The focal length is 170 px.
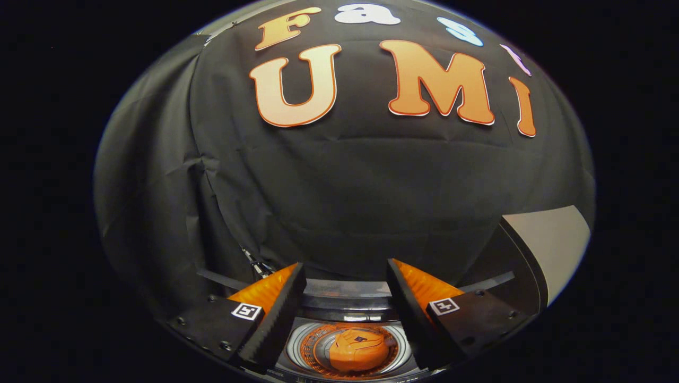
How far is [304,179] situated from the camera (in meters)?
0.56

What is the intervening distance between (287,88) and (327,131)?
225mm

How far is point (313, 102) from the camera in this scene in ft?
1.43

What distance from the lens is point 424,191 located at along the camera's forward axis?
515 millimetres

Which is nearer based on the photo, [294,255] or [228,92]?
[228,92]

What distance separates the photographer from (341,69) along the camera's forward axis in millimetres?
372

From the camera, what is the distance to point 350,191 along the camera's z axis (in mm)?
555

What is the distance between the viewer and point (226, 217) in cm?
62.9

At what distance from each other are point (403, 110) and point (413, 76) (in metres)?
0.14

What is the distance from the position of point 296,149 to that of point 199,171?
44.6 cm

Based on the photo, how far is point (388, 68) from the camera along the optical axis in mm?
350

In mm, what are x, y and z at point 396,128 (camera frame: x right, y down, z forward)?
(149, -214, 441)

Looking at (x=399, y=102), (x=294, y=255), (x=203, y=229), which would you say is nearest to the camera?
(x=399, y=102)

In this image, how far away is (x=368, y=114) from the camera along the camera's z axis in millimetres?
434

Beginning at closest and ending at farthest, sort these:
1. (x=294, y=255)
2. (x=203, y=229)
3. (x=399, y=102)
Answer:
(x=399, y=102) → (x=203, y=229) → (x=294, y=255)

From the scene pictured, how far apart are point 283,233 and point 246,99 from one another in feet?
2.13

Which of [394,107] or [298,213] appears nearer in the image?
[394,107]

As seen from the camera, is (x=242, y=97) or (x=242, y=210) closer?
(x=242, y=97)

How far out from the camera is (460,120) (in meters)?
0.39

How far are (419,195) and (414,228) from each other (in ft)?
0.50

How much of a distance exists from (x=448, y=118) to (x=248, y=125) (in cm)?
67.2

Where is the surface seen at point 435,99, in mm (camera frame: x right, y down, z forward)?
(267, -314, 369)

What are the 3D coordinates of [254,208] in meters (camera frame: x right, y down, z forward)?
(-0.381, 0.070, 0.656)
